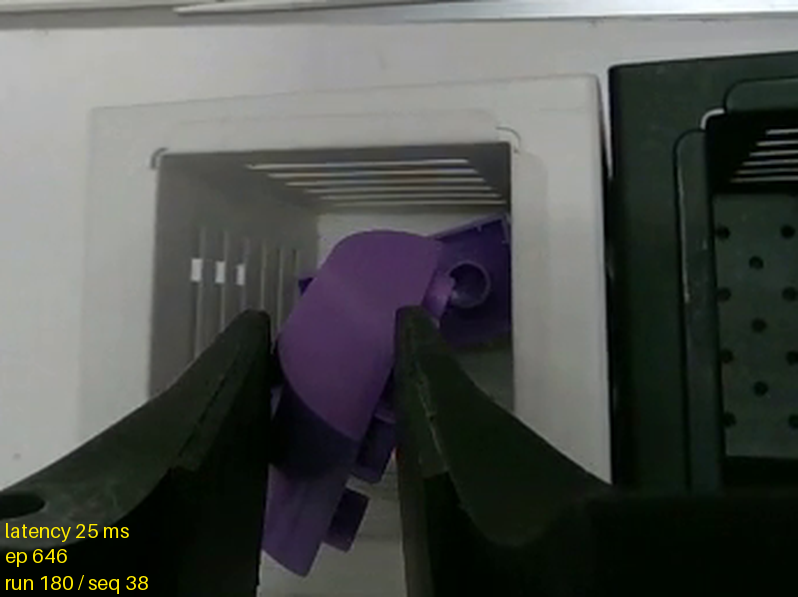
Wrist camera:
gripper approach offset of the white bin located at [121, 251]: 3.5 centimeters
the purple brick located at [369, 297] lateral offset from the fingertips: Right by 0.5 centimeters
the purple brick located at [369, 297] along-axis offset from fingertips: 0.8 centimeters
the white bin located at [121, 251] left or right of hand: Left
